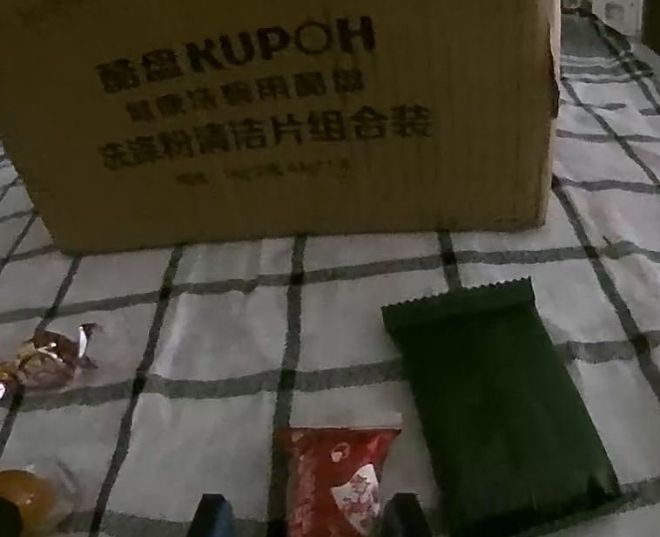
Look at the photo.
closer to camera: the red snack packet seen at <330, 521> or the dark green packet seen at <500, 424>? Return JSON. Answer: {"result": "red snack packet"}
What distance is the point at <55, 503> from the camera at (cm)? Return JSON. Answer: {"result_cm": 14.2}
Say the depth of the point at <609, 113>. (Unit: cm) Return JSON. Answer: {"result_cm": 29.2}
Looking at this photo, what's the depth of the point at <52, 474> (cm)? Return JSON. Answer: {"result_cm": 15.2}
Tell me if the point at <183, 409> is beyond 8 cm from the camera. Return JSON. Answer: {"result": true}
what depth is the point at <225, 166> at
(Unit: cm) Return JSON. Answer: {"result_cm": 20.7}
